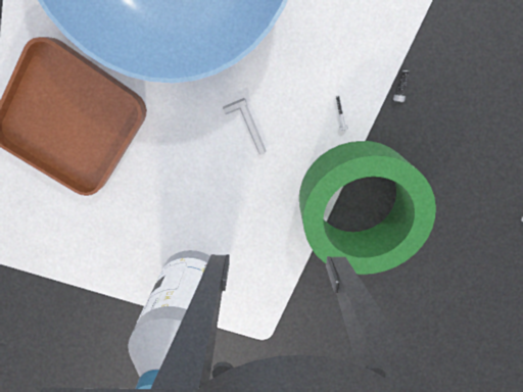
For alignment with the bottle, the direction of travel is left.
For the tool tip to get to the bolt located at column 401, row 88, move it 11.1 cm right, 6.5 cm up and 17.2 cm forward.
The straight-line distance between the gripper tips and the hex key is 17.9 cm.
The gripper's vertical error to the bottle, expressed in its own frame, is 10.0 cm down.
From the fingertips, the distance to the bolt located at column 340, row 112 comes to 19.0 cm.
